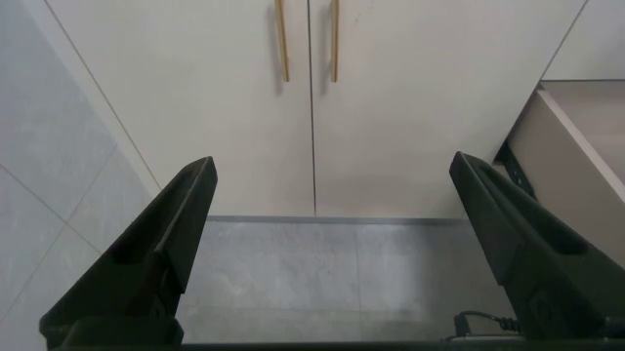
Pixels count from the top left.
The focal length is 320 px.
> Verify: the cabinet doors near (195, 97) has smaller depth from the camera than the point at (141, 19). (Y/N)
N.
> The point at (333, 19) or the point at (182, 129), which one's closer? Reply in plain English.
The point at (333, 19), by the look of it.
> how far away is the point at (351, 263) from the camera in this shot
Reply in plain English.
89.3 centimeters or so.
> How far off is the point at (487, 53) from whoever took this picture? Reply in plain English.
Close to 52.0 centimeters.
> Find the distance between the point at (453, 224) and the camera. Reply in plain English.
98.2 centimeters or so.
